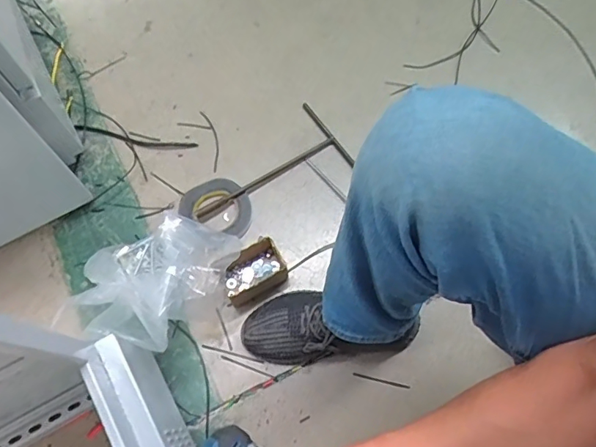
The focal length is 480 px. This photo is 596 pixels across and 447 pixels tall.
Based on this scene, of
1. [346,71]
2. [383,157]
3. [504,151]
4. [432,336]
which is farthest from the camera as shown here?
[346,71]

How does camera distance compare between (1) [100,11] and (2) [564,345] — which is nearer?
(2) [564,345]

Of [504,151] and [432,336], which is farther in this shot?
[432,336]

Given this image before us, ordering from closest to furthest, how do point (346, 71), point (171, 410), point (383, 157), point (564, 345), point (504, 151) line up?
point (504, 151)
point (383, 157)
point (564, 345)
point (171, 410)
point (346, 71)

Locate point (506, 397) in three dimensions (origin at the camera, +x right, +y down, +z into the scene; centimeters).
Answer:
(17.0, 14.2, 38.3)

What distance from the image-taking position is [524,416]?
1.222 ft

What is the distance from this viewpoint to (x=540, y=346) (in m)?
0.39

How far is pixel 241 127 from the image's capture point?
3.017 ft

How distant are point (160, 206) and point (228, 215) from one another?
12.2cm

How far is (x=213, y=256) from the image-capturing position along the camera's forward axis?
809mm

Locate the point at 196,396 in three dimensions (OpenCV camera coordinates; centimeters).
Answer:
(-15.7, 26.8, 75.5)

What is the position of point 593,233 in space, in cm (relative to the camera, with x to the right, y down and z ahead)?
(20.5, 0.7, 32.3)

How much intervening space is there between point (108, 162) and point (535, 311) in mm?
780

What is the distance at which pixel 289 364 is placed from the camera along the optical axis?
29.89 inches

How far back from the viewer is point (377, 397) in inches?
29.70

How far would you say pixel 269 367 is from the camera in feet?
2.53

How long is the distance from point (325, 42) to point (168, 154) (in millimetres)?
415

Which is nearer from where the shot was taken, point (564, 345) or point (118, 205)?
point (564, 345)

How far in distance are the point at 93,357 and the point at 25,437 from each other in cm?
25.2

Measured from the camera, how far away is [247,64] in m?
0.95

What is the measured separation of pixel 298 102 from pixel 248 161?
0.16m

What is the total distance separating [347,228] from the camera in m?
0.46

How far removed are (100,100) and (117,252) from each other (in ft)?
1.08
